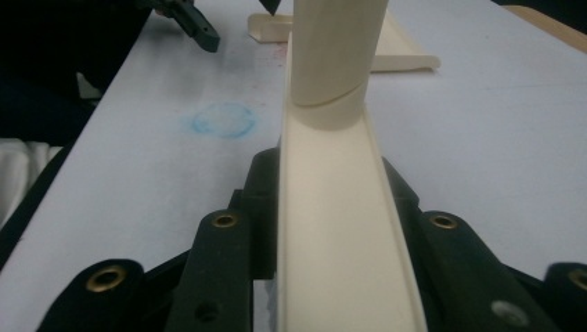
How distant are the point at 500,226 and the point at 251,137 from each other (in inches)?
6.53

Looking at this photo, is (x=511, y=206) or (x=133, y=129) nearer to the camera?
(x=511, y=206)

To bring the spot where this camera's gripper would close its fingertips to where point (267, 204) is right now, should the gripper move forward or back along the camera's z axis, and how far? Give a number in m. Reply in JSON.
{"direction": "back", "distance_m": 0.030}

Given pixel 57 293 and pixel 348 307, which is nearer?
pixel 348 307

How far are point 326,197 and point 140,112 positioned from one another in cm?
21.2

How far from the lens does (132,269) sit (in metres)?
0.06

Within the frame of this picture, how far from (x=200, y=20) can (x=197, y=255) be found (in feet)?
0.73

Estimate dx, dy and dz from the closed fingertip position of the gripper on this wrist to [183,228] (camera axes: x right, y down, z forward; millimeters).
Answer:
(-69, 28, 52)

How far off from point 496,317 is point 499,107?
0.863ft

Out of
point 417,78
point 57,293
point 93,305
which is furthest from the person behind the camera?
point 417,78

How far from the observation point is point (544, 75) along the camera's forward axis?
29.5 centimetres

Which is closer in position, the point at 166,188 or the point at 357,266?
the point at 357,266

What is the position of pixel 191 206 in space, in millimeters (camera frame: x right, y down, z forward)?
(-59, 24, 175)

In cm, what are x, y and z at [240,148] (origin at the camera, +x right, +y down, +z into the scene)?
(-3.7, -1.2, 21.2)

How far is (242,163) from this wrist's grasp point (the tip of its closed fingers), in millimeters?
98

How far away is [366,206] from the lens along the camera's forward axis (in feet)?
0.26

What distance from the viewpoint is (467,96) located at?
0.871 ft

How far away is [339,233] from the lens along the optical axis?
2.92 inches

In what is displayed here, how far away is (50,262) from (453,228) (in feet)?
0.59

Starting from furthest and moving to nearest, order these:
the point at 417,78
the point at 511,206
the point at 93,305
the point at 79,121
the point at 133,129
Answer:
the point at 79,121
the point at 417,78
the point at 133,129
the point at 511,206
the point at 93,305

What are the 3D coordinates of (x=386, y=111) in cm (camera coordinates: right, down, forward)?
(7.7, -4.5, 24.6)

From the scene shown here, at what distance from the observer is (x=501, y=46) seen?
1.118ft

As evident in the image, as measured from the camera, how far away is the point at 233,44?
1.083 ft

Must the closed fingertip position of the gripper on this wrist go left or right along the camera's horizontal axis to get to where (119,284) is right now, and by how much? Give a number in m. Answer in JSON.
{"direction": "left", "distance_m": 0.042}

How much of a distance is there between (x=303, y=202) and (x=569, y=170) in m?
0.22

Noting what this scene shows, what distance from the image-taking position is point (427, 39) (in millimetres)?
349

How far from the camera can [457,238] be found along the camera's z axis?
6.6cm
